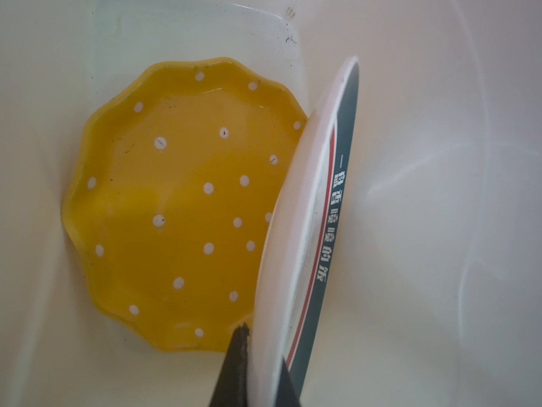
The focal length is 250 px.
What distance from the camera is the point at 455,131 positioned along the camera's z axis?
0.13 m

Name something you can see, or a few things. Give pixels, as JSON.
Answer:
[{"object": "plate", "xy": [303, 228]}]

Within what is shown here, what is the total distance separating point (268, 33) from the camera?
0.787 feet

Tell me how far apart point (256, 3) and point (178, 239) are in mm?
219

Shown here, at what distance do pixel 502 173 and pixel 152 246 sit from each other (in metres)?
0.20

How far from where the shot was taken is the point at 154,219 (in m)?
0.17

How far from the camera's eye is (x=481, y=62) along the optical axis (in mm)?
115

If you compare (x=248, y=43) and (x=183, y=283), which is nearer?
(x=183, y=283)

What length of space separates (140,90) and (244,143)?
3.21 inches

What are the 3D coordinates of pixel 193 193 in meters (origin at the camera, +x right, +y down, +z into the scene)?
(-0.058, -0.007, 0.183)

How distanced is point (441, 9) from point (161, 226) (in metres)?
0.20

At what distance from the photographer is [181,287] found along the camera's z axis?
178mm

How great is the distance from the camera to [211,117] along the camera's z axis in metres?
0.19

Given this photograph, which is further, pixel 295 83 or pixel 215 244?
pixel 295 83

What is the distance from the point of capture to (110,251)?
160 mm

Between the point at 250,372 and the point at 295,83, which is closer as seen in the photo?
the point at 250,372

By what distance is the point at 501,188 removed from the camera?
0.12 metres

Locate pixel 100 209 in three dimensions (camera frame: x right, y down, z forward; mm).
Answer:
(-112, 3, 158)
